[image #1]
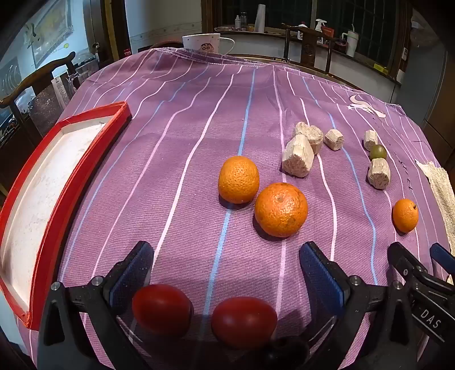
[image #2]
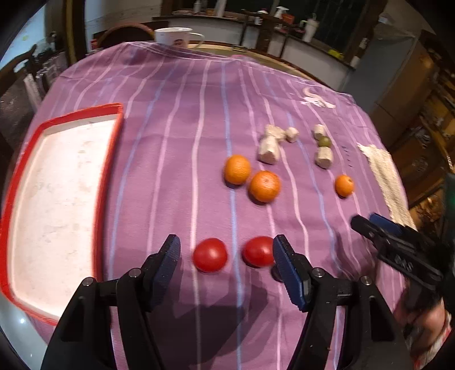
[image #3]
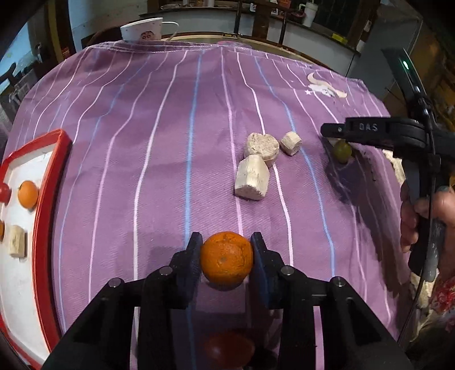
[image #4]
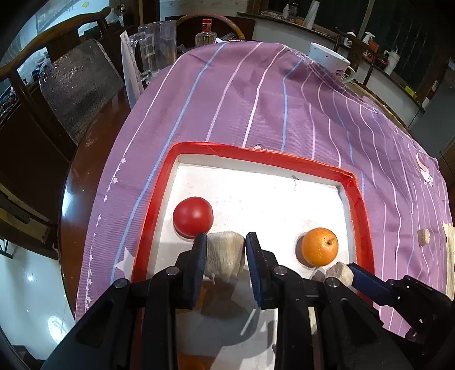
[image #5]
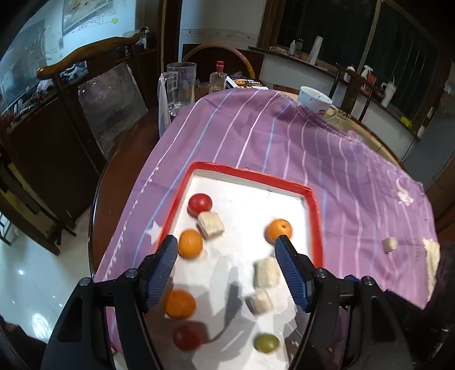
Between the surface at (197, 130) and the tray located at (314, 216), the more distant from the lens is the surface at (197, 130).
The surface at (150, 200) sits 24.7 cm from the camera.
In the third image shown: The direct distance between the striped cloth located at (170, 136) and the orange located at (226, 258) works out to 13.5 cm.
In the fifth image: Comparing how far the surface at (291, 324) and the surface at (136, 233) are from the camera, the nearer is the surface at (291, 324).
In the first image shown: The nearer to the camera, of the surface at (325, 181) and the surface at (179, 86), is the surface at (325, 181).
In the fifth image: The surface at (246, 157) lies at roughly 30.4 cm from the camera.
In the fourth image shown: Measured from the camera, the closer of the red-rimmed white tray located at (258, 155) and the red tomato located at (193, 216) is the red tomato.
